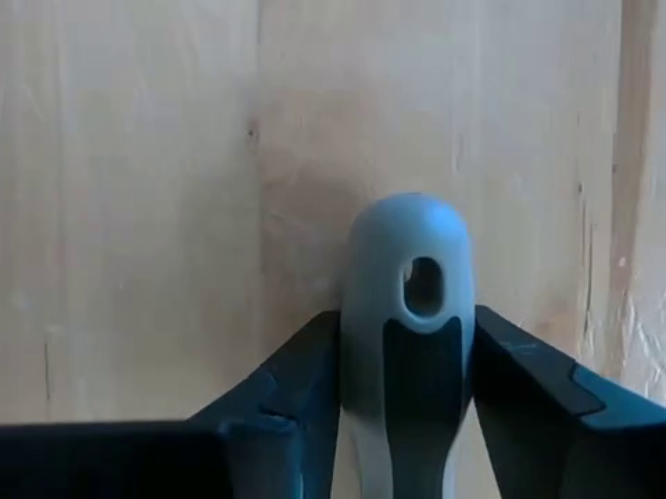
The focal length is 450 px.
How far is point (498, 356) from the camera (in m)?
0.081
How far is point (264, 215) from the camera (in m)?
0.100
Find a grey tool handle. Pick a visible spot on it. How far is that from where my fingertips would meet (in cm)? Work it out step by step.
Where the fingertips would meet: pixel (406, 326), depth ≈ 10.9 cm
Grey tool handle: pixel (408, 289), depth ≈ 8.3 cm
Forward = object depth − fingertip depth = 8.3 − 10.9 = -2.6 cm
Right of the fingertips ≈ -0.2 cm
Down from the fingertips ≈ -1.1 cm
Total distance = √(forward² + right² + down²) = √((-2.6)² + (-0.2)² + (-1.1)²) = 2.8 cm
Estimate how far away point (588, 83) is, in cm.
10.6
